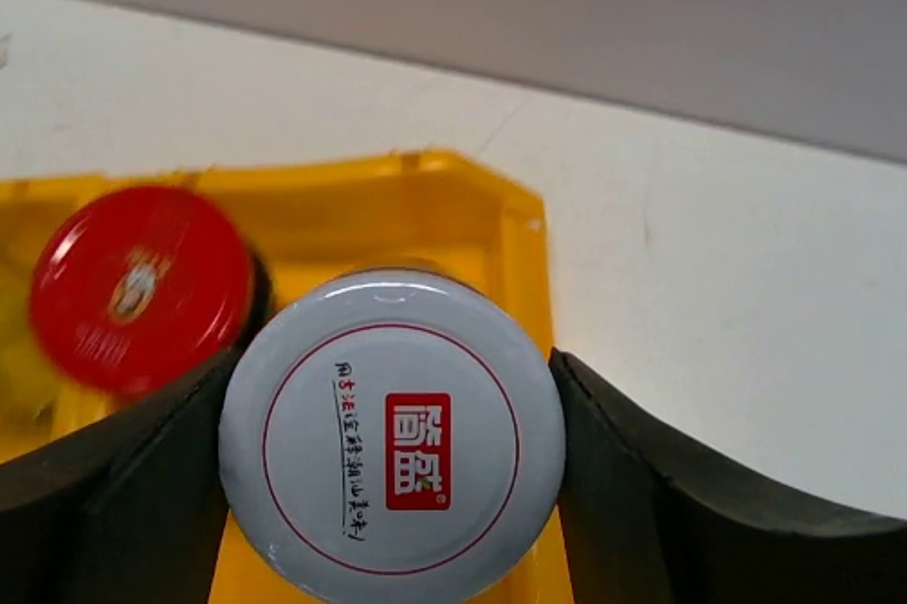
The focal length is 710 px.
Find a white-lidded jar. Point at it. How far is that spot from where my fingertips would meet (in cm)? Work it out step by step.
Where the fingertips would meet: pixel (398, 369), depth ≈ 14.9 cm
White-lidded jar: pixel (393, 390), depth ≈ 11.7 cm
Forward = object depth − fingertip depth = 11.7 − 14.9 = -3.2 cm
Right of the fingertips ≈ 0.1 cm
Down from the fingertips ≈ 0.0 cm
Straight-line distance = √(forward² + right² + down²) = √((-3.2)² + 0.1² + 0.0²) = 3.2 cm
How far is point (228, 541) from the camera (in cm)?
31.0
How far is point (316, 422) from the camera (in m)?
0.117
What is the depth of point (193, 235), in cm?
20.6
